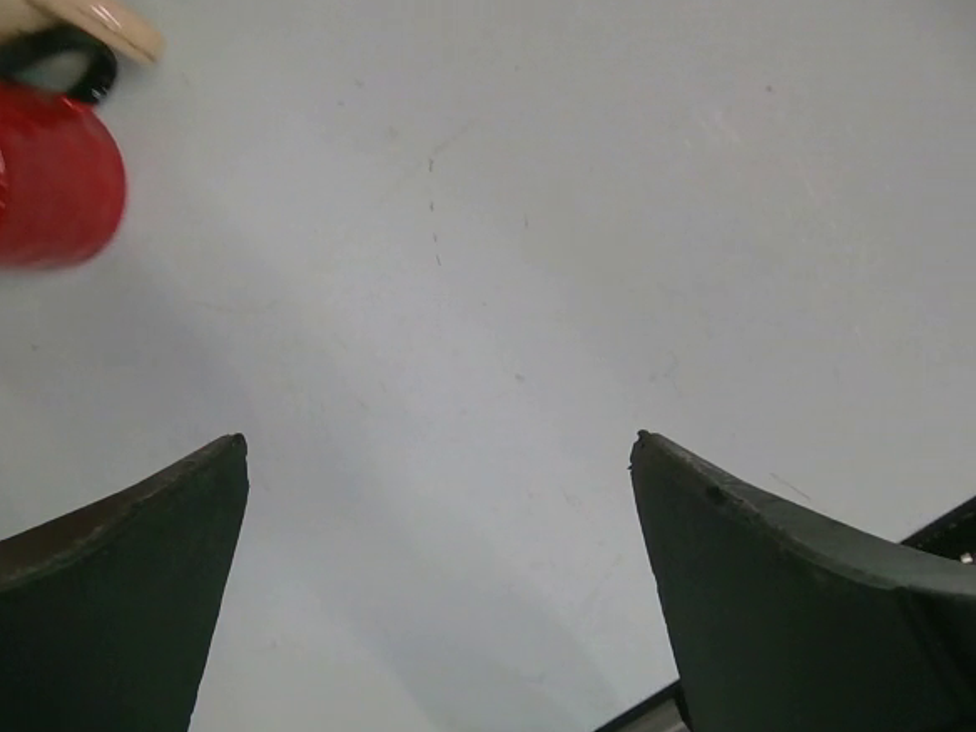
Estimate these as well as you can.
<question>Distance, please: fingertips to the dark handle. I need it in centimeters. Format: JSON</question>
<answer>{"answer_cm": 25.3}</answer>
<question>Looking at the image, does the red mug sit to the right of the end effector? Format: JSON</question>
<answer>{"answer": false}</answer>
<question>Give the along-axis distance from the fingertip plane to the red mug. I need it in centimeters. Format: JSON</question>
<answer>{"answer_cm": 13.7}</answer>
